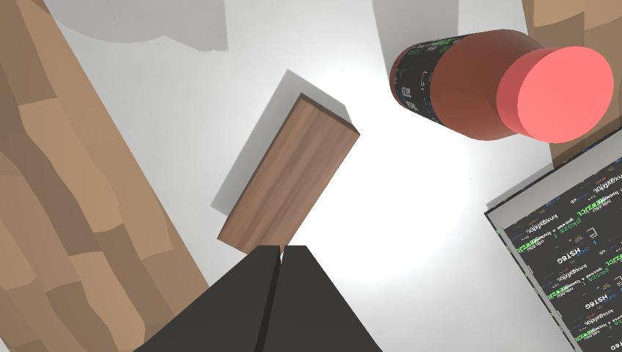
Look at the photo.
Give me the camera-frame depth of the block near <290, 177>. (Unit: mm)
Roughly 227 mm.

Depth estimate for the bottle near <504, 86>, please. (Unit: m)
0.118 m from the camera.

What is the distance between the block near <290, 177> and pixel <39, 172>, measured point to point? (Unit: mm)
It comes to 195 mm.

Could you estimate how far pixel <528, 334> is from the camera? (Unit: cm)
31.5 cm, roughly.

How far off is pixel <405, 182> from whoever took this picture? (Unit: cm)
I'd say 26.8 cm.

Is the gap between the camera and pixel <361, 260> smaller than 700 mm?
yes

